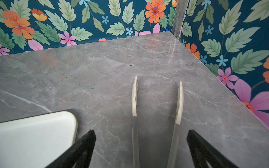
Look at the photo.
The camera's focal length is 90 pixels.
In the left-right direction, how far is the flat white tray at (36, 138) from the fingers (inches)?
left 6.8
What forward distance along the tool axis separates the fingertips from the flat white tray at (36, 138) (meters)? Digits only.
0.041
